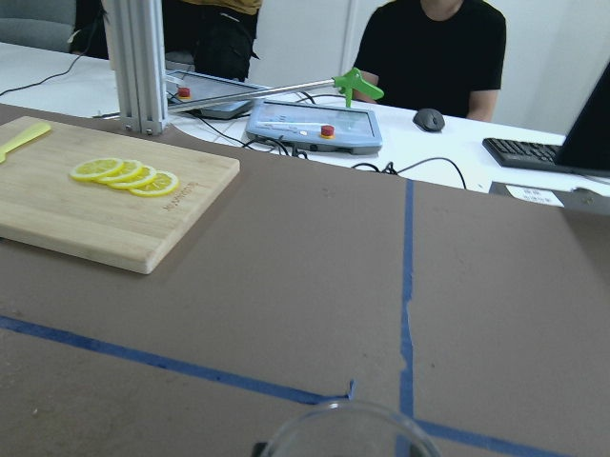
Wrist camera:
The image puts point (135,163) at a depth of 524mm.
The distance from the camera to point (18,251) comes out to 412mm.
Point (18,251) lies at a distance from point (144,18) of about 337mm.
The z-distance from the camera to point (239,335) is 357mm.
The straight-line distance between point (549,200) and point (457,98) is 838mm.
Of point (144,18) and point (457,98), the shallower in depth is point (144,18).
